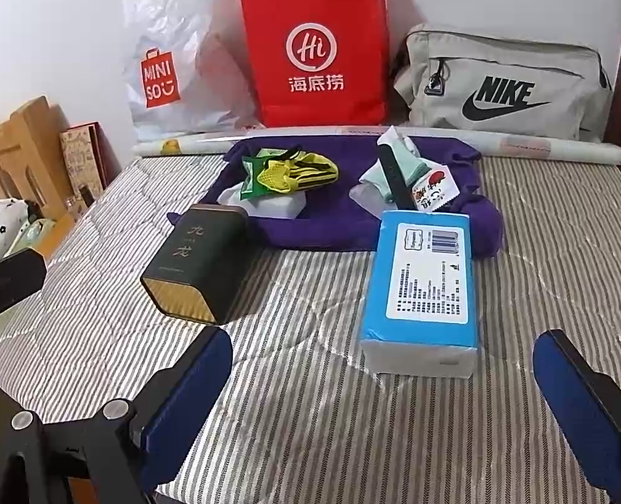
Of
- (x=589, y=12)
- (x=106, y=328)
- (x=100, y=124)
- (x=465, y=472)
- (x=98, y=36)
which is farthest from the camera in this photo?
(x=100, y=124)

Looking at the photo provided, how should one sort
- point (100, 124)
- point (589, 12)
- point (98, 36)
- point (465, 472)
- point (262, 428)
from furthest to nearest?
point (100, 124)
point (98, 36)
point (589, 12)
point (262, 428)
point (465, 472)

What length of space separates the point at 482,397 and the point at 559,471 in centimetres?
9.6

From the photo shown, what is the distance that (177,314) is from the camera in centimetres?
39.1

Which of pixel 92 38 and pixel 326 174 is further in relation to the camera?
pixel 92 38

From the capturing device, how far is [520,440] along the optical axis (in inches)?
9.53

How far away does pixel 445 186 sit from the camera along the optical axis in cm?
41.9

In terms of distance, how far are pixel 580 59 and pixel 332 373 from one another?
23.34 inches

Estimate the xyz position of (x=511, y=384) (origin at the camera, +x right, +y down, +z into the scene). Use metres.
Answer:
(0.166, 0.119, 0.278)

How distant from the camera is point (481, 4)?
52.2 cm

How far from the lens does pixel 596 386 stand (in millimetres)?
68

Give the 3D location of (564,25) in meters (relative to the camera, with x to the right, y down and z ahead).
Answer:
(0.454, -0.425, 0.493)

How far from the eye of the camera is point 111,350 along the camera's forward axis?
0.377m

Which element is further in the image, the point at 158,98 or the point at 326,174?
the point at 158,98

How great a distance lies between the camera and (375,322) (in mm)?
285

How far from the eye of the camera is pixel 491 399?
27.4cm

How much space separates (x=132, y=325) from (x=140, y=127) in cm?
45.0

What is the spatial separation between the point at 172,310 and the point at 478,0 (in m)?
0.684

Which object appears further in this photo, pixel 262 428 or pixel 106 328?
pixel 106 328

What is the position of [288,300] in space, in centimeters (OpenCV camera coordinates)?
(-2.3, 5.0, 39.3)

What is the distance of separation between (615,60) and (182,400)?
2.801 ft

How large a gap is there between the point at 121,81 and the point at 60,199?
0.418 meters

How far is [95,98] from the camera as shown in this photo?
0.839 m
